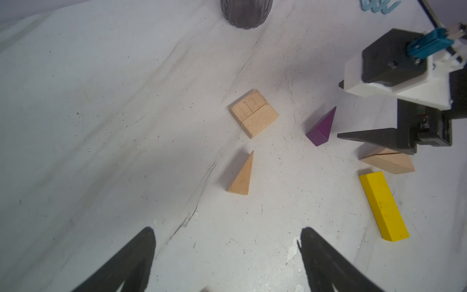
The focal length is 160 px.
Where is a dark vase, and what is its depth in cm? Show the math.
Position in the image: (245, 13)
Edges: (223, 14), (268, 14)
Size in the image = 268 − 223 = 45 px
True size ≈ 8.8 cm
Depth = focal length × true size / size in the image = 160 × 8.8 / 45 = 31.3 cm
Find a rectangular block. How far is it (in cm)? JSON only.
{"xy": [388, 217], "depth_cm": 23.6}
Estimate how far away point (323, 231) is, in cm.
23.6
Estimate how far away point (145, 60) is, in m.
0.29
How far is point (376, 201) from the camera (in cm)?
24.2
